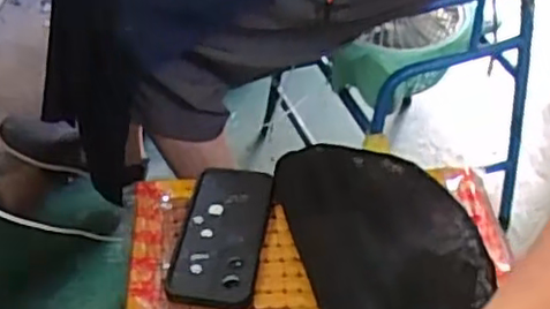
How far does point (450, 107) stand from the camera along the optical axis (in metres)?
1.500

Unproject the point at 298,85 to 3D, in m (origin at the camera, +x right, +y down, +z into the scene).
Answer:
(0.040, -0.123, 1.338)

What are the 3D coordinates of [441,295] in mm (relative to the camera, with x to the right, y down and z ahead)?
(129, 111, 602)

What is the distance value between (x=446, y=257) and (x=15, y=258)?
0.845m

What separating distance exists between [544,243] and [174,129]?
66.3 cm

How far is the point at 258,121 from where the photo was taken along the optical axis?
152.7cm

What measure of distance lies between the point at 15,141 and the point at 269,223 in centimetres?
76.1

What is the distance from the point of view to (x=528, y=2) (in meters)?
1.125

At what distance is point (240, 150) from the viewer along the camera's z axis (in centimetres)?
155.7

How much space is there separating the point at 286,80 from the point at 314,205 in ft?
2.033

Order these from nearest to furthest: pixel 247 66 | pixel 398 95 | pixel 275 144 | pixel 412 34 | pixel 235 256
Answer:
pixel 235 256 < pixel 247 66 < pixel 398 95 < pixel 412 34 < pixel 275 144

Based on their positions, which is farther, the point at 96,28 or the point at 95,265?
the point at 95,265

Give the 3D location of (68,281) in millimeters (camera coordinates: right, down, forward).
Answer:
(-353, 219, 1240)

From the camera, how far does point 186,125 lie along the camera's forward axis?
1008mm

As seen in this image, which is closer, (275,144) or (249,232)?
(249,232)

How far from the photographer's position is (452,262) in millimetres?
621

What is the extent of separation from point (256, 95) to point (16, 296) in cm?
58.5

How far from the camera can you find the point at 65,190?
4.465 feet

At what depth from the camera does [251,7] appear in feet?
2.979

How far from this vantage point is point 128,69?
915 millimetres

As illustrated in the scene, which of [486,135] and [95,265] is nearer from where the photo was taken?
[95,265]

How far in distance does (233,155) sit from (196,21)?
2.199 feet

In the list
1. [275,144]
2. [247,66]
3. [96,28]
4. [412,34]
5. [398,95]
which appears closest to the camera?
[96,28]
